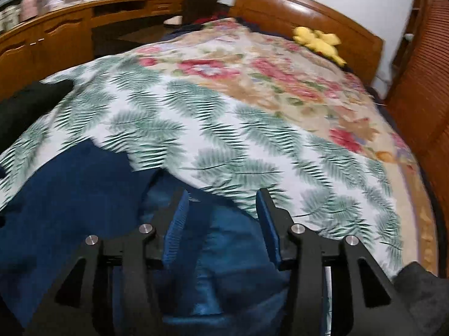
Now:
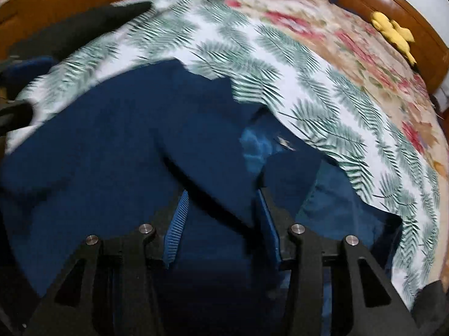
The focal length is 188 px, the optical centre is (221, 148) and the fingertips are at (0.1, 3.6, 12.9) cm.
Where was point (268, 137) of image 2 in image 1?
[168, 194]
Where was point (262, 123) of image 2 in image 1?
[162, 183]
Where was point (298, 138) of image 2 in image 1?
[196, 189]
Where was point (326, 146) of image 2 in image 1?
[231, 187]
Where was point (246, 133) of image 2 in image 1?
[148, 196]
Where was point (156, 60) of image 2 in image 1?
[77, 141]
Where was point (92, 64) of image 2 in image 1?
[31, 151]
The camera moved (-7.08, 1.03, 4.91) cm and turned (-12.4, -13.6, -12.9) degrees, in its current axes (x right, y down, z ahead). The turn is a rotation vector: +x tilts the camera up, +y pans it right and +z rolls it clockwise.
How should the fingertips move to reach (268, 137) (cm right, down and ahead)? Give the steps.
Same point in image 1: (168, 194)
Lens distortion: too large to triangulate
Estimated depth ~ 20.0 cm
Right of the camera = (x - centre x) * depth / focal length = (268 - 221) * 20.0 / 188 = 5.0 cm
Down from the camera = (y - centre y) * depth / focal length = (137 - 148) * 20.0 / 188 = -1.2 cm
Offset = (right, down, depth) - fingertips = (5.0, -1.2, 20.0) - (0.1, 3.6, 12.9) = (4.9, -4.8, 7.1) cm
Between the fingers? no
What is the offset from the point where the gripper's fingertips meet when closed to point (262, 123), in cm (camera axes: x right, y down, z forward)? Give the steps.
Same point in image 1: (162, 183)
Lens distortion: too large to triangulate
Estimated depth ~ 20.8 cm
Right of the camera ~ 4.7 cm
Down from the camera ~ -2.9 cm
Offset = (right, down, depth) - fingertips = (4.7, -2.9, 20.8) - (0.1, 3.6, 12.9) = (4.6, -6.5, 7.9) cm
Between the fingers? no
